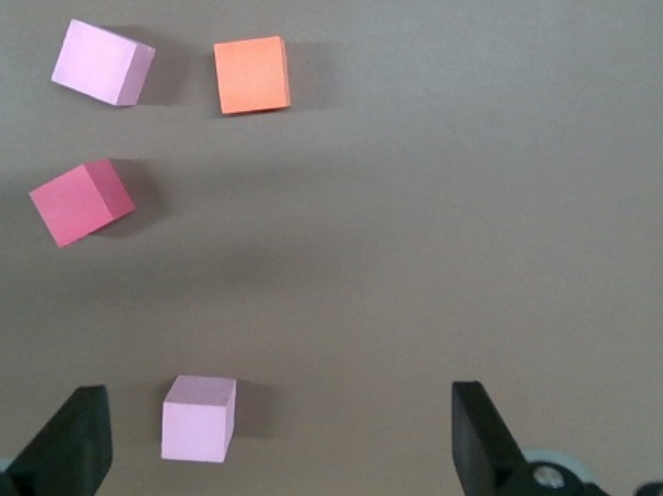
If this photo were rotated 90 degrees counterclockwise, would the pink cube seen at column 104, row 65 be below or above the orange block seen at column 251, row 65?
(1) below
(2) above
Answer: (1) below
Would the test x > width / 2 evaluate to true for the purple block seen at column 199, row 403?
(1) no
(2) yes
Answer: (1) no
With pixel rows counted downward from the top edge, which has the smaller row number, the purple block seen at column 199, row 403 or the pink cube seen at column 104, row 65?
(1) the pink cube
(2) the purple block
Answer: (1) the pink cube
If the robot turns its camera a little to the left, does the purple block seen at column 199, row 403 move toward the middle of the view?
(1) no
(2) yes
Answer: (2) yes
